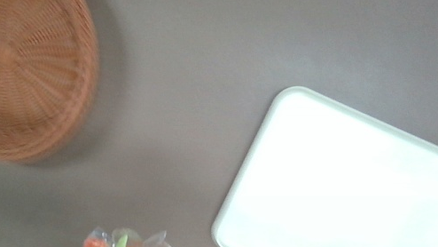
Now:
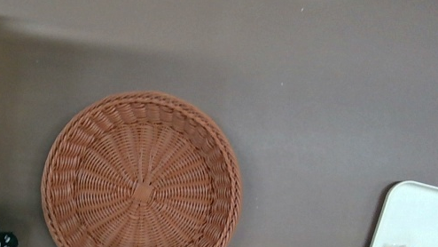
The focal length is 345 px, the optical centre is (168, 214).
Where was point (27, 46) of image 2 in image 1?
out of view
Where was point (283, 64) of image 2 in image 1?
out of view
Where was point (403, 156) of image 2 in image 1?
[304, 58]
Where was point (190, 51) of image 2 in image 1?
out of view
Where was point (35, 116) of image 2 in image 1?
out of view
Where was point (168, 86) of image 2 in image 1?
out of view
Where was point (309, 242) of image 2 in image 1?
[182, 142]
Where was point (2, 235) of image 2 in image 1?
out of view
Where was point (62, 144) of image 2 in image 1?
out of view
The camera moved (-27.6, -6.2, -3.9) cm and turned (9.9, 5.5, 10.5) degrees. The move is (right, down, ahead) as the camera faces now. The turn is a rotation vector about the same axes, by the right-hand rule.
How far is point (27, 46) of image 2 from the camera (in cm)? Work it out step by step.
Match in image 1: out of view, so can't triangulate
Depth ≈ 52.1 cm
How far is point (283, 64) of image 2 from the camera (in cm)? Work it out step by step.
Match in image 1: out of view, so can't triangulate
Depth ≈ 53.2 cm
